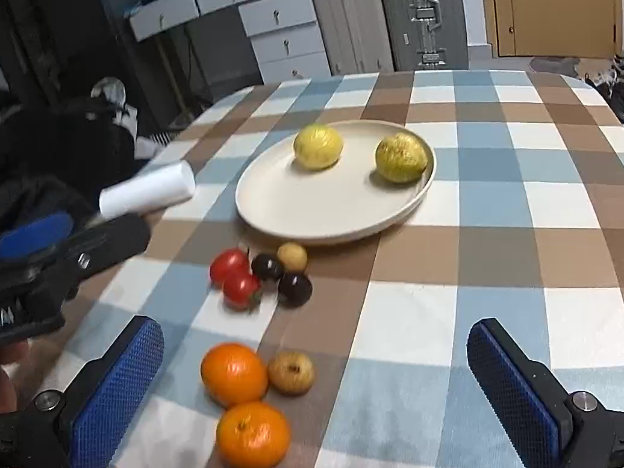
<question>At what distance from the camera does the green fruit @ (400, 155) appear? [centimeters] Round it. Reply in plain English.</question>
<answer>Looking through the camera, the green fruit @ (400, 155) is about 32 cm away.</answer>
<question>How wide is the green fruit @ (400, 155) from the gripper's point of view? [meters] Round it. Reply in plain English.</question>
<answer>A gripper closing on the green fruit @ (400, 155) needs an opening of about 0.05 m.</answer>
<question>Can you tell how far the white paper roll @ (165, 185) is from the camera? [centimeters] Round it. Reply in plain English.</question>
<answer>The white paper roll @ (165, 185) is at a depth of 41 cm.</answer>
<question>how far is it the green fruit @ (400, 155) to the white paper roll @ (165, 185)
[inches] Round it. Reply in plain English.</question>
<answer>Measured point to point, the green fruit @ (400, 155) and the white paper roll @ (165, 185) are 11 in apart.</answer>
